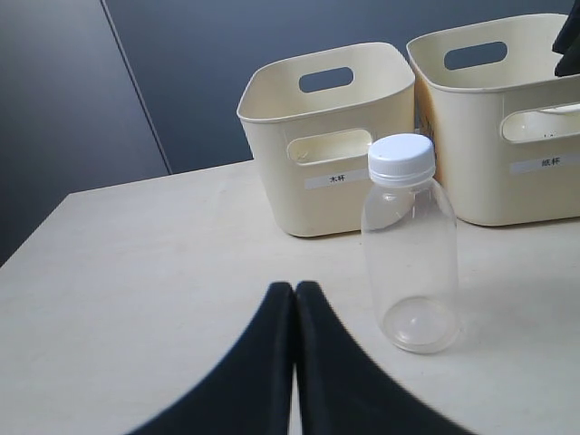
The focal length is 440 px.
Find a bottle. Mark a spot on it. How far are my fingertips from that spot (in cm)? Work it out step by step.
Where the fingertips would meet: at (294, 316), depth: about 12.0 cm
Bottle: at (409, 245), depth: about 30.0 cm
Ahead = object depth - fingertip depth = 30.0 - 12.0 = 18.0 cm
Right of the fingertips: about 8.0 cm
Down from the fingertips: about 0.0 cm
Distance = sqrt(ahead^2 + right^2 + down^2) = sqrt(18.0^2 + 8.0^2 + 0.0^2) = 19.7 cm
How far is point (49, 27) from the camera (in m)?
0.957
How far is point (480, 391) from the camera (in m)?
0.305
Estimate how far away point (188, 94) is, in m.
1.033
